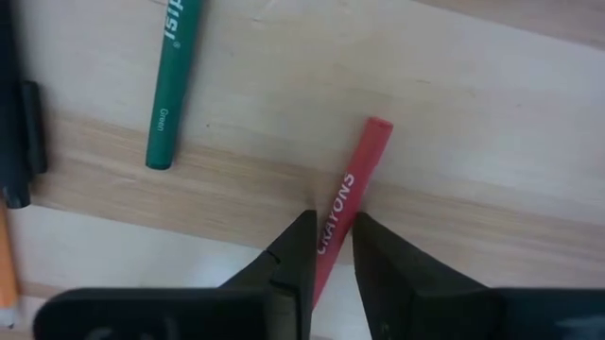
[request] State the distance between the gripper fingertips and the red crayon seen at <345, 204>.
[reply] about 1.0cm
